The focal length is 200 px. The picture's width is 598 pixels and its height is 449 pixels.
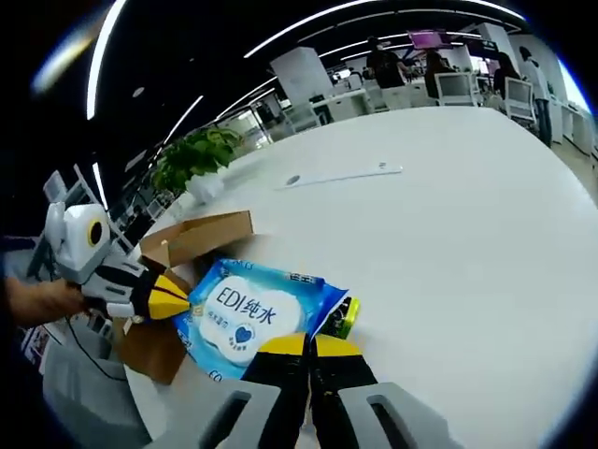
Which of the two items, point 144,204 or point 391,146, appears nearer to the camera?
point 391,146

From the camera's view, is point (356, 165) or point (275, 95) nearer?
point (356, 165)

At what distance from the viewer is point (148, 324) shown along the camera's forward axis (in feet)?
0.549

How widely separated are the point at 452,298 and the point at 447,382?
0.236 ft

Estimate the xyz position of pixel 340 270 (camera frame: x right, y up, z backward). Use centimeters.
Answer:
(3.6, -3.3, -21.2)

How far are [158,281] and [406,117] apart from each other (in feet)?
2.575

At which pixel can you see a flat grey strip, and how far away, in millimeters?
[341,175], 375 millimeters

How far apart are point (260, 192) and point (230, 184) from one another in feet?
1.070

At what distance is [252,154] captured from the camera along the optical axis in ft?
3.561

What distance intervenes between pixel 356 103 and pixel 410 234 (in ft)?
10.403

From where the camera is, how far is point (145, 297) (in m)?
0.140

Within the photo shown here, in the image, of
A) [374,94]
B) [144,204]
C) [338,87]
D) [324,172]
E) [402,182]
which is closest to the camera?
[402,182]

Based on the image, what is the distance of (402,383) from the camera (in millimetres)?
105

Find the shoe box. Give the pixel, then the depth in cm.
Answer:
[187,245], 21.8 cm

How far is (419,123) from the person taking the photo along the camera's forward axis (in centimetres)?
44.5

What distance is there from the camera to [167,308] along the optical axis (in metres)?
0.154

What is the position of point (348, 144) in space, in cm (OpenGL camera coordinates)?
(11.4, 26.9, -50.4)

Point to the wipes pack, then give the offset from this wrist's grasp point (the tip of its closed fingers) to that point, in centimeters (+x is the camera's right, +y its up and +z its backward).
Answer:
[252, 313], offset (-5.5, -0.4, -1.9)

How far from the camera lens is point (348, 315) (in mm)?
161

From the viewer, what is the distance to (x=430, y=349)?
0.114 m
